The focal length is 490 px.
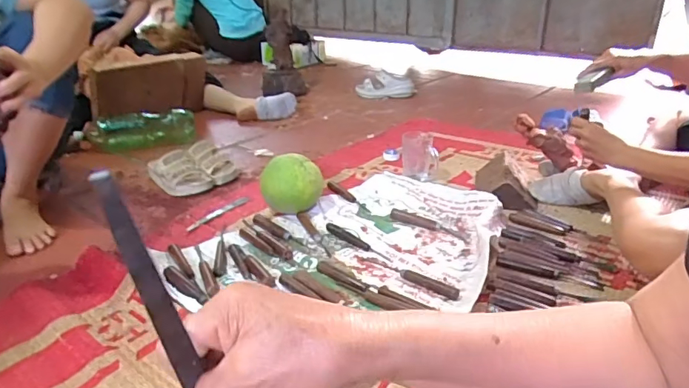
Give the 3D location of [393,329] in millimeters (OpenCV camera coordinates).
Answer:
(26, 73, 263)

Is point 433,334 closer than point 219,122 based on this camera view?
Yes

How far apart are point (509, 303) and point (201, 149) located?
31.81 inches

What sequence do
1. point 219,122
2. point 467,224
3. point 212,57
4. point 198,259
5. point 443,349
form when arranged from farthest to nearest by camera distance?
1. point 212,57
2. point 219,122
3. point 467,224
4. point 198,259
5. point 443,349

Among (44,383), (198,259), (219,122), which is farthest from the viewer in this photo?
(219,122)

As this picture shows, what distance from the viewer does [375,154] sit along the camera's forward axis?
1450 mm

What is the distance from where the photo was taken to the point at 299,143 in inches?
56.65

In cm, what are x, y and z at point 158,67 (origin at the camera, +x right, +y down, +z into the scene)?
(-55.8, -38.2, 146.5)

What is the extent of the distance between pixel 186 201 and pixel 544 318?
0.930 m

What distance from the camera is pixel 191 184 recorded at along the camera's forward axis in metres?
1.132

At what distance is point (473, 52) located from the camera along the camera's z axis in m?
2.467

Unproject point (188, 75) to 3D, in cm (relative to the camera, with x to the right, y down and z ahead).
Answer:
(-51.7, -39.4, 161.4)

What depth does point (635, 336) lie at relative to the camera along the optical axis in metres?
0.300

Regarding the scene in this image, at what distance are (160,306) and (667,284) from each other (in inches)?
11.18

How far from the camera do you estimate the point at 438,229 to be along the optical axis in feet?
3.291

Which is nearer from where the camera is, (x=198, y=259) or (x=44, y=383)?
(x=44, y=383)

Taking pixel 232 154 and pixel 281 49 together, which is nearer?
pixel 232 154

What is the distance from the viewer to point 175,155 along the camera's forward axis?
3.805ft

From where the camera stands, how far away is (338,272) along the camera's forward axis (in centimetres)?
84.1

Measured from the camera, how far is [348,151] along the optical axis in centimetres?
143.3

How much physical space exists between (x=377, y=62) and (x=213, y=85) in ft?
4.291

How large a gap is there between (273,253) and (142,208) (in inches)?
14.39

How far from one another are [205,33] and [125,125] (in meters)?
1.192
